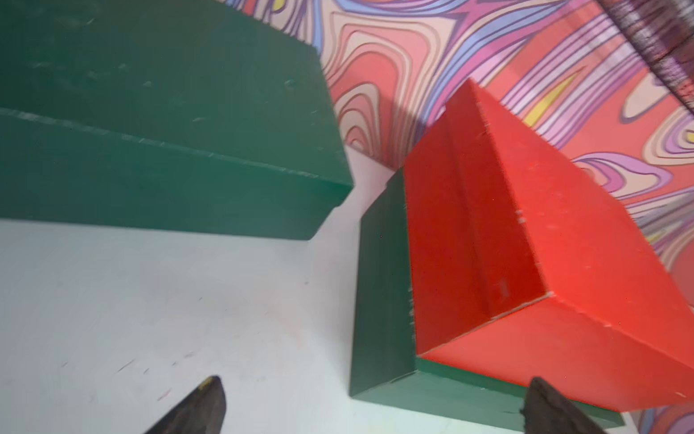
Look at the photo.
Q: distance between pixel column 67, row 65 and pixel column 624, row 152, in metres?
0.848 metres.

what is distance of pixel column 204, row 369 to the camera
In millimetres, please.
272 millimetres.

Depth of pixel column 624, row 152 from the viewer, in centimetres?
57.9 centimetres.

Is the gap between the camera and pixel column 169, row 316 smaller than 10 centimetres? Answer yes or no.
No.

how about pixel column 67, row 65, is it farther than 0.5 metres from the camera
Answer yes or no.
No.

